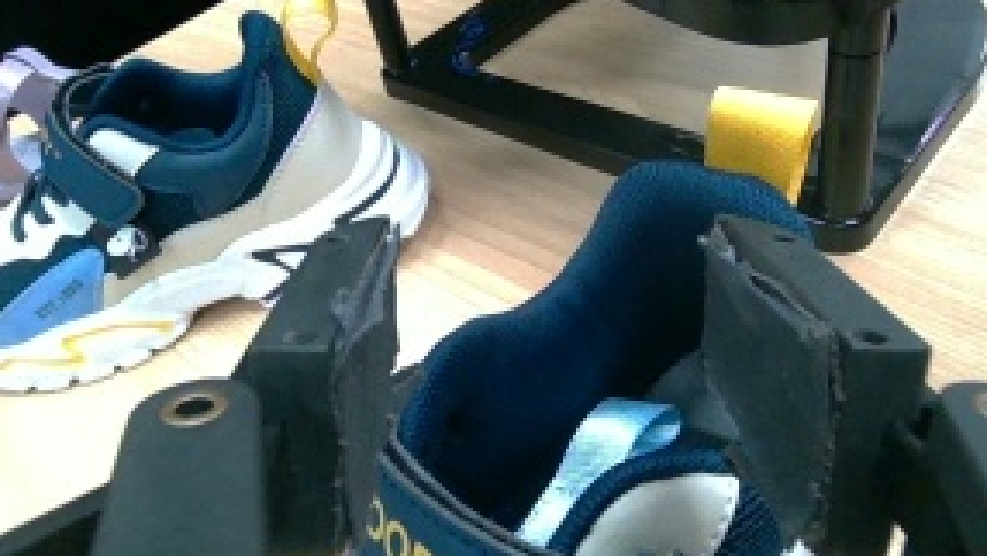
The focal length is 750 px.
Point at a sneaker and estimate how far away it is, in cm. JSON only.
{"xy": [208, 167], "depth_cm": 26.5}
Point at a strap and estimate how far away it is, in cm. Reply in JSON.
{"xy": [760, 122], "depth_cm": 14.9}
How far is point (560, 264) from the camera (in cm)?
29.3
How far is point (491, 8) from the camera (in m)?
0.447
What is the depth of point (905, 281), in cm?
25.1
